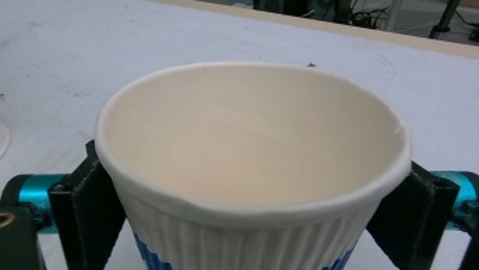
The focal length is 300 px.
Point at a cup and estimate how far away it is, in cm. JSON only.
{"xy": [236, 238], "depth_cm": 5.8}
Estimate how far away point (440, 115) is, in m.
0.215
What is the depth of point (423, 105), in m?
0.224
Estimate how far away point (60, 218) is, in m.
0.075
